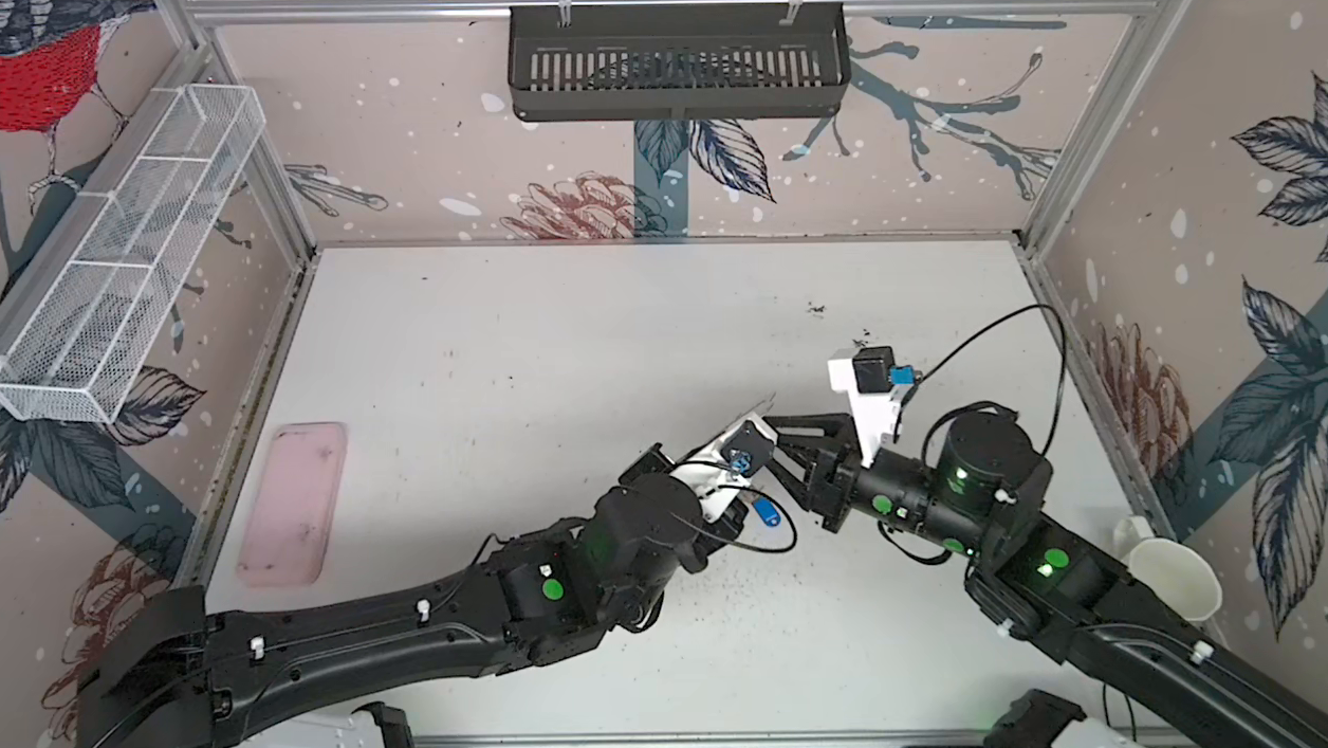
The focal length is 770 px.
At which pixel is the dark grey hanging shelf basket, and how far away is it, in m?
(567, 64), 0.973 m
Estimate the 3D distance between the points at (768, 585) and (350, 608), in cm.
54.0
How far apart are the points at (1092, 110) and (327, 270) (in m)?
1.18
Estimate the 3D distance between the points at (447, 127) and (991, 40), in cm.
77.1
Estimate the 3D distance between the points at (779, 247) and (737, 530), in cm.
71.8
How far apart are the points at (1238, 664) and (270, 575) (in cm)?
89.3
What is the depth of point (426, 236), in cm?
130.5
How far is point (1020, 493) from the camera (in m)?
0.52
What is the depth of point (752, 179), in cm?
122.0
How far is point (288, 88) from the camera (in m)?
1.09
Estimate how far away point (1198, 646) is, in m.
0.49
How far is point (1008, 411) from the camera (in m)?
0.58
